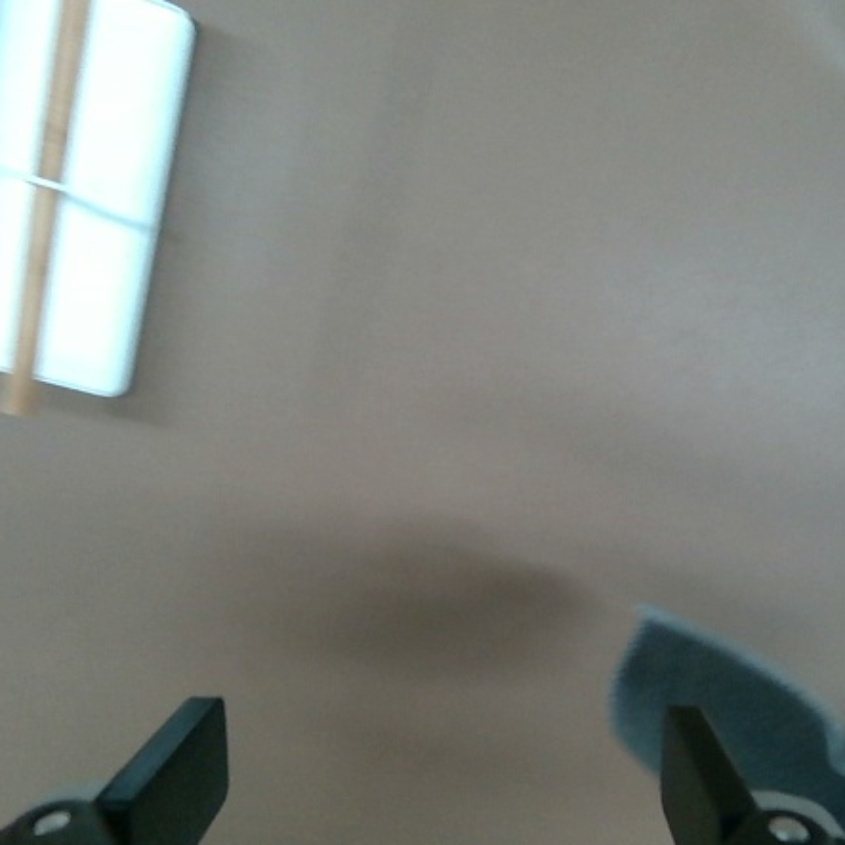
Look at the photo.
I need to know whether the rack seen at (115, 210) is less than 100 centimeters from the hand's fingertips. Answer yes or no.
Yes
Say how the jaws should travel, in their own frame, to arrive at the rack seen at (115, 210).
22.3 centimeters left, 19.4 centimeters up and 30.6 centimeters forward
